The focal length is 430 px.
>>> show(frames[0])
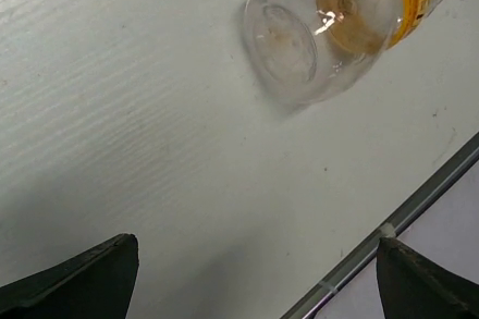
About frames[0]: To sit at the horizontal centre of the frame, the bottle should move left.
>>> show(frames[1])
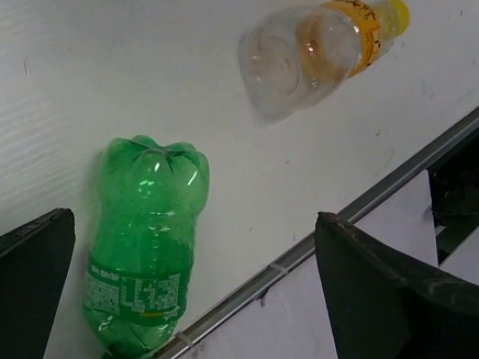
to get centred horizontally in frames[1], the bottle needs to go right.
